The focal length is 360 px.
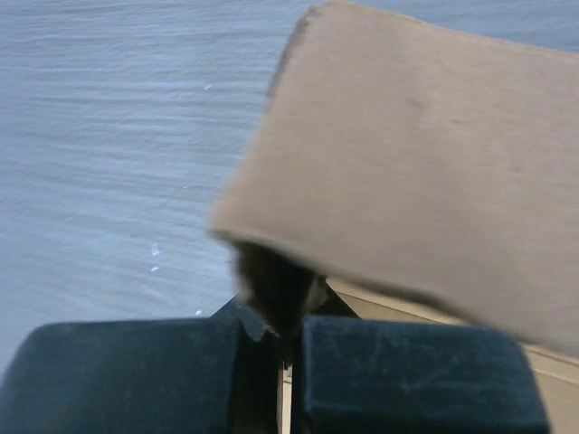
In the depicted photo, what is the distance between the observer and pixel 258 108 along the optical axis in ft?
0.89

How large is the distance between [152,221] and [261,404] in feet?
0.89

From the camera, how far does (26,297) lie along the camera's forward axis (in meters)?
0.36

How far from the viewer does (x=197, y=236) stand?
0.29 metres

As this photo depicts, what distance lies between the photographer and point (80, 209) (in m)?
0.33

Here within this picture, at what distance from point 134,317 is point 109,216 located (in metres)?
0.10

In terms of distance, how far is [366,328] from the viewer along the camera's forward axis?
0.04m

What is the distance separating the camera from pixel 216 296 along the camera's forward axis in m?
0.29

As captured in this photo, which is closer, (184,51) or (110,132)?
(184,51)

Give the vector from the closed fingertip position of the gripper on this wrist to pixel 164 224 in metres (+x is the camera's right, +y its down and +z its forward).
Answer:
(-0.106, -0.012, 0.155)

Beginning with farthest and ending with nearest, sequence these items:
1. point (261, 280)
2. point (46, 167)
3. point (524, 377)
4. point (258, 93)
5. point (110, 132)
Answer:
point (46, 167) → point (110, 132) → point (258, 93) → point (261, 280) → point (524, 377)

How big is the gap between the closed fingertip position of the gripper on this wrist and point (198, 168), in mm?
170

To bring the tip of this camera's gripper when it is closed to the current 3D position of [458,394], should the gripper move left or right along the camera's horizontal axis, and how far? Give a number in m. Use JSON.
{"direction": "right", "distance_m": 0.017}

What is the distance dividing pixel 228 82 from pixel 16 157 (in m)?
0.24

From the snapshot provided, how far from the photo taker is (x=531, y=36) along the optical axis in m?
0.22

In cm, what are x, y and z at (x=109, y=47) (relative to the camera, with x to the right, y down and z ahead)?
(-15.9, -15.1, 30.9)

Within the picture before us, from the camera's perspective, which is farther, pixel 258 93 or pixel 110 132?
pixel 110 132

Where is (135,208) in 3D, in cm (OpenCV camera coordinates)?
(-13.7, -0.9, 31.2)

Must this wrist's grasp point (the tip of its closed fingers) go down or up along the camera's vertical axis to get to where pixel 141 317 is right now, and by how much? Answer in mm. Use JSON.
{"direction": "down", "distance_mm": 73}

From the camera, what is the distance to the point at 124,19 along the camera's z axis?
0.30m

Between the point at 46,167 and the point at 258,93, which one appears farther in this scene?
the point at 46,167

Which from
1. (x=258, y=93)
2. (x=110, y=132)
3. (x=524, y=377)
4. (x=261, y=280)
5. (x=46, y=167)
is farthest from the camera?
(x=46, y=167)

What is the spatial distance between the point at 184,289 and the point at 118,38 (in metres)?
0.23

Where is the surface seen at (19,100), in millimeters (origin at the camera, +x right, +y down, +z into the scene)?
(-265, -116, 343)

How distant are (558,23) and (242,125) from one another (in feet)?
0.71

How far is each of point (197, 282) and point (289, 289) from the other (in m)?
0.21

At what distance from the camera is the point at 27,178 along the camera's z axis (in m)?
0.35
